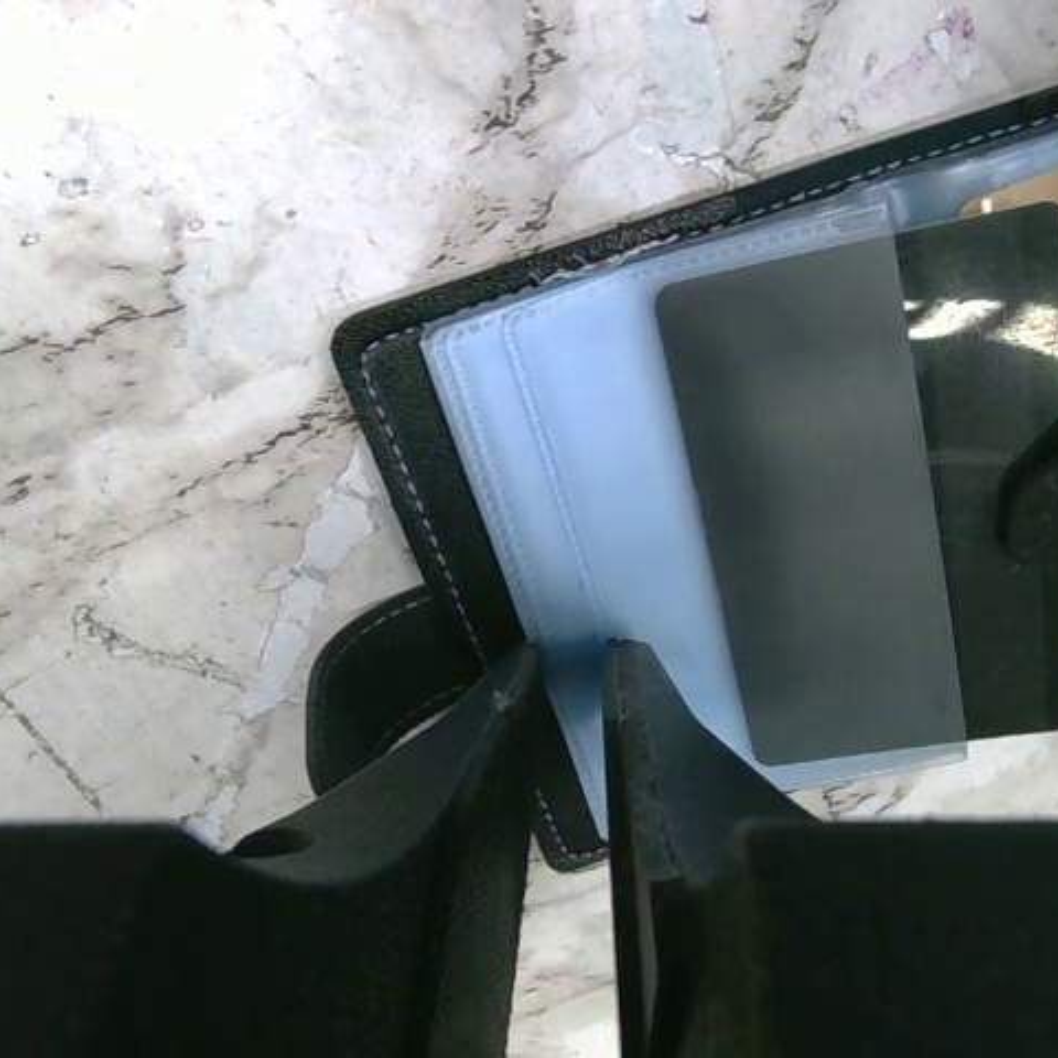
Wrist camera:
Q1. If the grey card near (783, 329) tows the wallet behind it, which way is the pair heading in the image, left or right?
A1. right

Q2. If the wallet and the grey card near (783, 329) exchange spots in this image, where does the wallet sit relative to the grey card near (783, 329), right or left?
A2. right

Q3. Which of the grey card near (783, 329) or the wallet leaves more empty space between itself and the bottom of the image?
A3. the grey card

